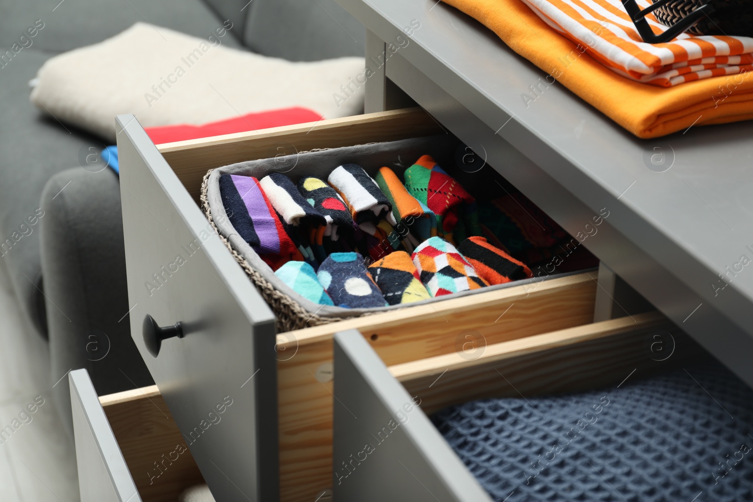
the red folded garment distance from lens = 57.3in
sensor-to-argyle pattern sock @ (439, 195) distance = 39.0in
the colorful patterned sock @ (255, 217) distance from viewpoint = 36.5in
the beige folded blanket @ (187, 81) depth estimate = 67.4in
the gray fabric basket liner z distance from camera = 40.0in
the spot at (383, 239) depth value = 39.6in
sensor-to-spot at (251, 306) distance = 28.7in
